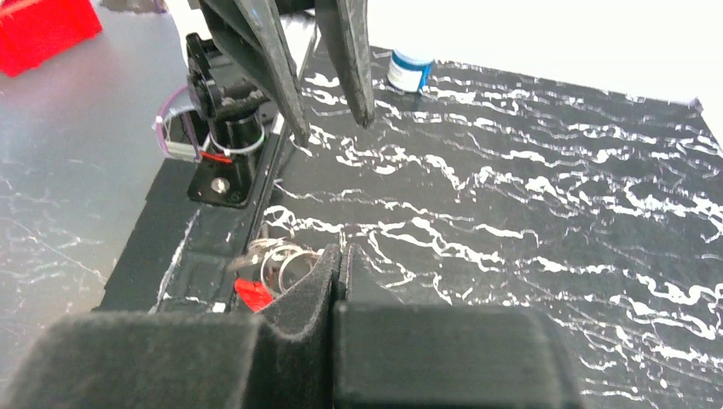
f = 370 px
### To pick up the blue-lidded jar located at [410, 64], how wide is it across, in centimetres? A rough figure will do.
6

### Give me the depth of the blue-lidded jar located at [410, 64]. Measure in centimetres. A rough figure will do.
54

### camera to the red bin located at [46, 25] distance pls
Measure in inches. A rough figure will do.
19

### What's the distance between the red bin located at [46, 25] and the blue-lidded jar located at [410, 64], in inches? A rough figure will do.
20

